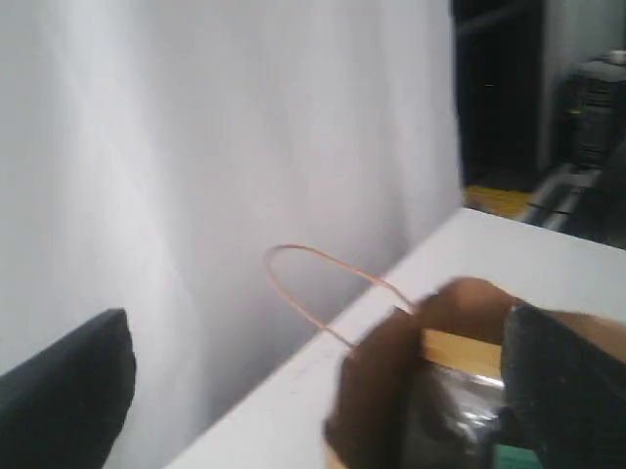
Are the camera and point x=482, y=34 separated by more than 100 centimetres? Yes
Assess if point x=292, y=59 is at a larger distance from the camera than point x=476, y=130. No
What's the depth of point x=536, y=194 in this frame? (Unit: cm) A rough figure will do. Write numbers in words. Two hundred seven centimetres
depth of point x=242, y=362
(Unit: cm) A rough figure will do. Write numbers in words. Sixty-two centimetres
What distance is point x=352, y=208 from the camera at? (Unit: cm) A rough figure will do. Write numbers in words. Seventy centimetres
